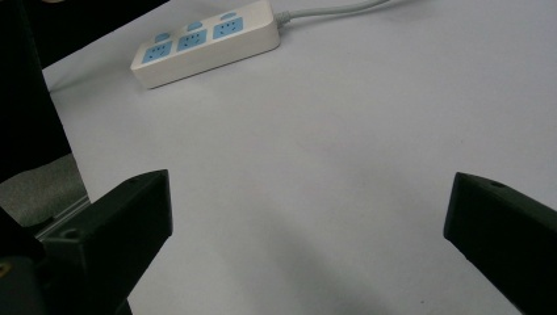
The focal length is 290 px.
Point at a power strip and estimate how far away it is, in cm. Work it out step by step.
Pixel: (226, 37)
Edges: (132, 68), (274, 22)
Span in the image = √((274 - 132)² + (68 - 22)²) = 149 px
True span ≈ 15.9 cm
Distance from the camera = focal length × true span / span in the image = 290 × 15.9 / 149 = 30.9 cm
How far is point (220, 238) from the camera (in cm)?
18.3
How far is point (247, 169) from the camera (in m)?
0.211
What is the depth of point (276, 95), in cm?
25.5
